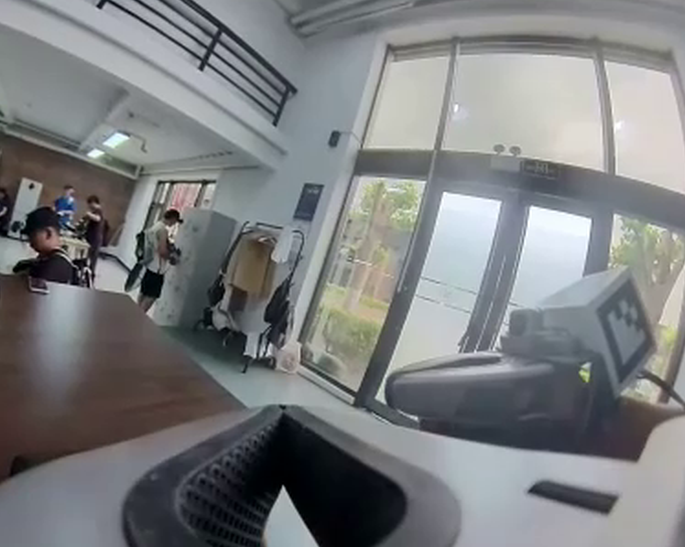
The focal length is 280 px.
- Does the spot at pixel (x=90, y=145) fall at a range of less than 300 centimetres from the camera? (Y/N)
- N.
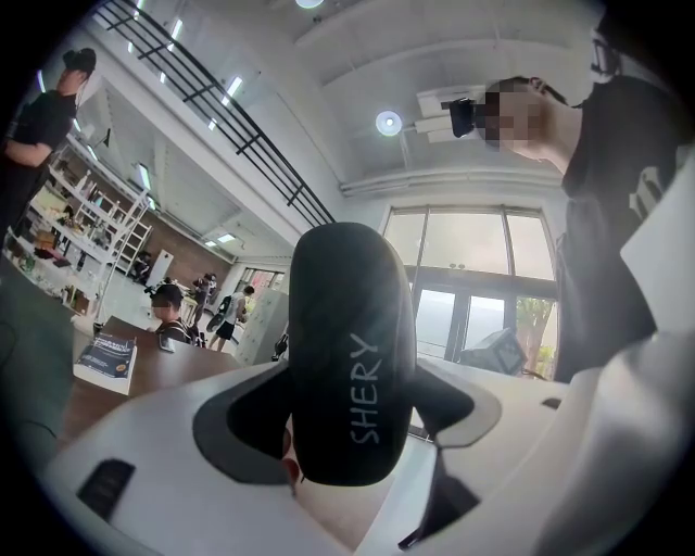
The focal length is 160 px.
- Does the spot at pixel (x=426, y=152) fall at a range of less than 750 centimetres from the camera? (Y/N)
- Y.
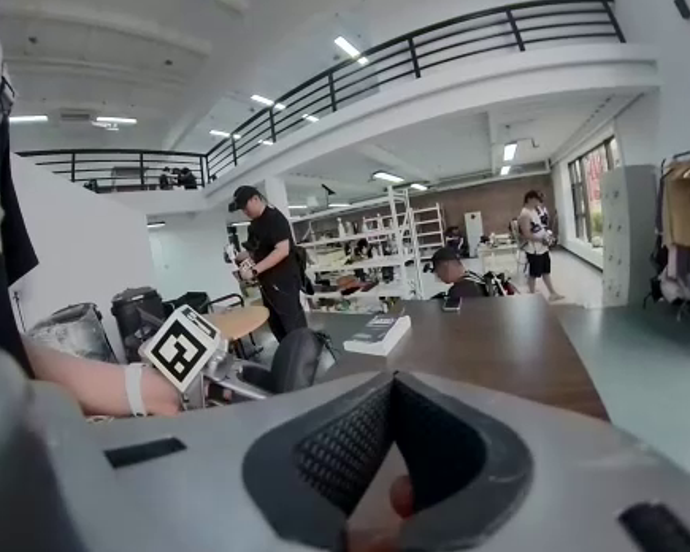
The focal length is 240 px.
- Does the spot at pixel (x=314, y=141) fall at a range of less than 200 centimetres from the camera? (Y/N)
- N.
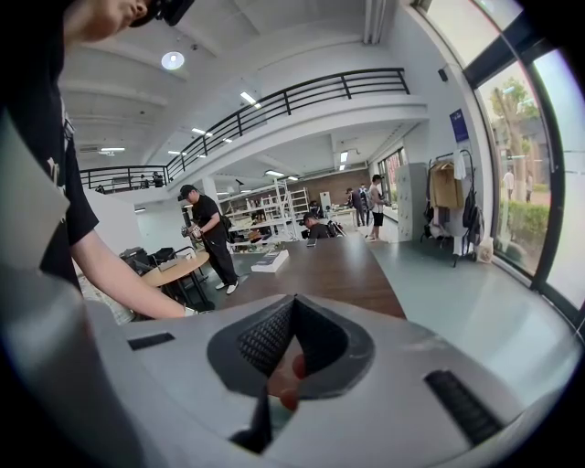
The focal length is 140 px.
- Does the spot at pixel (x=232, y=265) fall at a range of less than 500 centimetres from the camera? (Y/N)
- Y.
